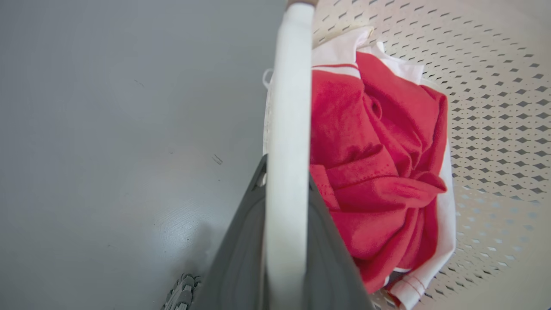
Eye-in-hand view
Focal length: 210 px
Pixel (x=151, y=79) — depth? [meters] About 0.198 meters.
